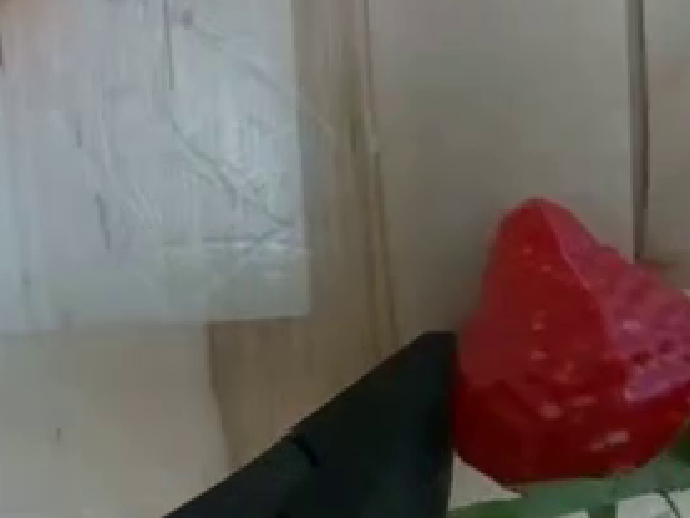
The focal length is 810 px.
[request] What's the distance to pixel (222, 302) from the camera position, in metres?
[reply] 0.105 metres.
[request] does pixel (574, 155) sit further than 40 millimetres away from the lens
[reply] Yes.
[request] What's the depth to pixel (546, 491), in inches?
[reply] 3.4 inches.
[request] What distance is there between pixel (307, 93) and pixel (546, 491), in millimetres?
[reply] 55 millimetres.
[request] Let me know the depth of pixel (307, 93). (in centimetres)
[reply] 10.1 centimetres.
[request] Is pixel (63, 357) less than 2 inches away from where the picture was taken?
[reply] No.
